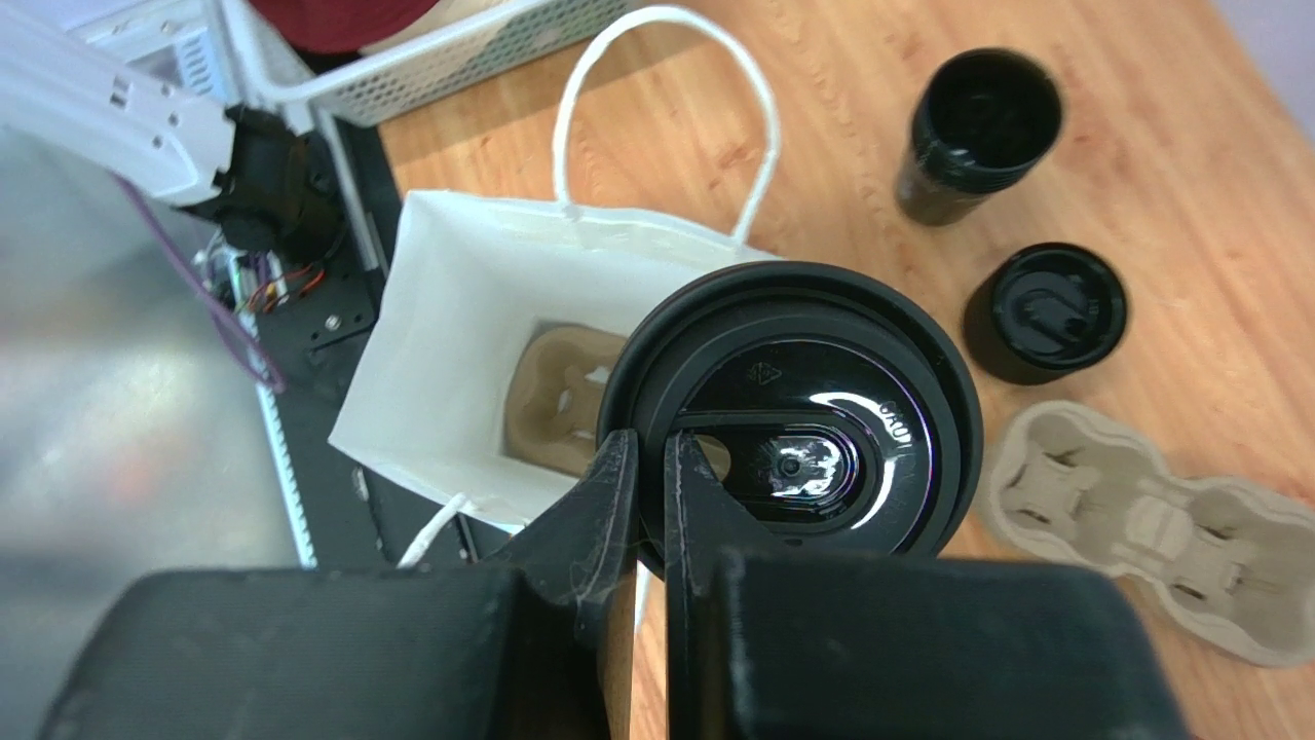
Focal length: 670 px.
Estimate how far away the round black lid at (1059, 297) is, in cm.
46.1
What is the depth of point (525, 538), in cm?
8.4
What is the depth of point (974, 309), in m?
0.48
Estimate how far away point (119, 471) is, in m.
0.56
